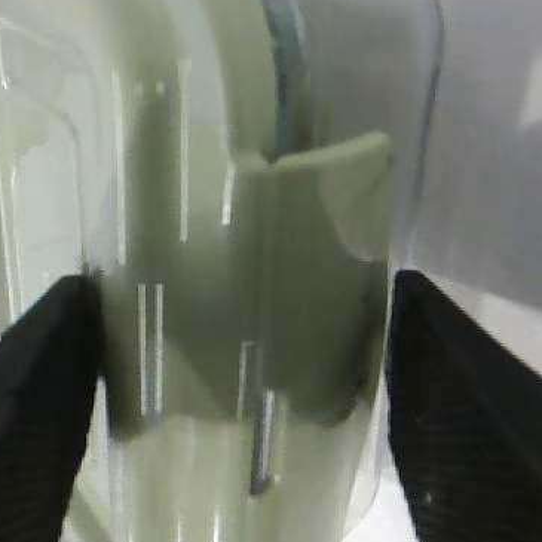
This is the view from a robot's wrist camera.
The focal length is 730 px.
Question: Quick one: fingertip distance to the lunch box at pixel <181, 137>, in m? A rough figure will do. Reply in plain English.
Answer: The distance from the fingertips to the lunch box at pixel <181, 137> is 0.04 metres.

